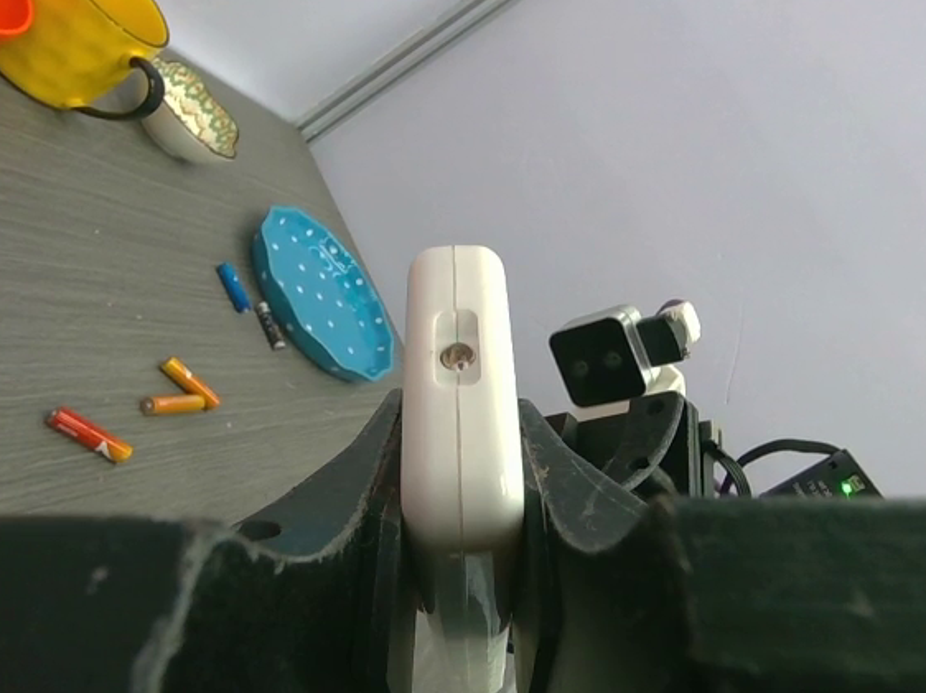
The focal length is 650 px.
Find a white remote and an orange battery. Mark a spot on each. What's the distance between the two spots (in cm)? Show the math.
White remote: at (463, 474), depth ≈ 8.9 cm
Orange battery: at (65, 420), depth ≈ 31.6 cm
Offset in the image plane ≈ 20.3 cm
Depth offset = 31.6 - 8.9 = 22.7 cm
Straight-line distance = √(offset in the image plane² + depth offset²) = √(20.3² + 22.7²) = 30.5 cm
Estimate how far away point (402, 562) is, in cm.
9.7
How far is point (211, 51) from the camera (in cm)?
72.1
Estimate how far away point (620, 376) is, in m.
0.306
